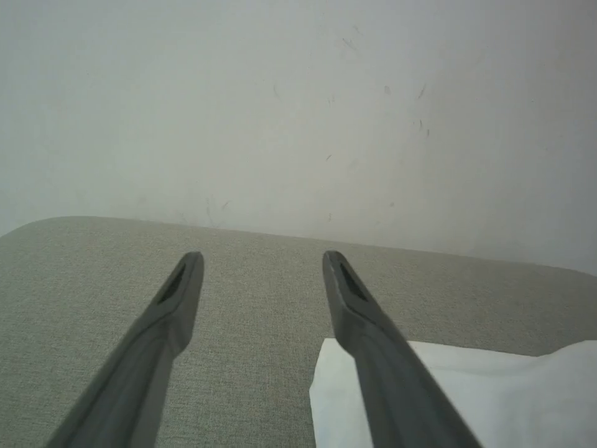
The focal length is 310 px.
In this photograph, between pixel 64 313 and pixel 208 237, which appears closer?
pixel 64 313

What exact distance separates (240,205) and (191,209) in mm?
105

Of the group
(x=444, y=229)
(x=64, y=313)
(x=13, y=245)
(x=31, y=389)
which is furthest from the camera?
(x=444, y=229)

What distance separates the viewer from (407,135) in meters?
0.595

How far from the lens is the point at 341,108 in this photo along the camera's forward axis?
1.850 feet

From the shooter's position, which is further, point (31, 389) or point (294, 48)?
point (294, 48)

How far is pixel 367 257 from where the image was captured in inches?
19.07

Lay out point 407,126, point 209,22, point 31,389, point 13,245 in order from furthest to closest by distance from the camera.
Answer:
point 407,126 → point 209,22 → point 13,245 → point 31,389

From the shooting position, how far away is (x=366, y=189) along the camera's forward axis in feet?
2.095

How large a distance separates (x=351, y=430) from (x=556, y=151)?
684 millimetres

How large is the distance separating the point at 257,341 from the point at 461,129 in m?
0.544

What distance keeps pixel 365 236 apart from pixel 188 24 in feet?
1.727

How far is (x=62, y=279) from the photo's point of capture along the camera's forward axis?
0.333 meters

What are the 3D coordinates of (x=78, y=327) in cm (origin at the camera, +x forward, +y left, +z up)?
(27.4, 20.8, -9.8)

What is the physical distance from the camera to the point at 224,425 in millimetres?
224

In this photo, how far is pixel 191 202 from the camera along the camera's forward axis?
0.629 m

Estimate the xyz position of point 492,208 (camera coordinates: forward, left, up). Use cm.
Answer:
(67.6, -40.8, 3.4)

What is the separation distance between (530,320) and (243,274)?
14.18 inches

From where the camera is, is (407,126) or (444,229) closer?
(407,126)

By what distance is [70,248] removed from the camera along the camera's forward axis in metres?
0.398

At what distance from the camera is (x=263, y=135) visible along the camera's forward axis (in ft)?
1.891

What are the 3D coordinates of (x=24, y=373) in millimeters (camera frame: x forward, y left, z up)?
(230, 223, -123)

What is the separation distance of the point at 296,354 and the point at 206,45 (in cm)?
50.1
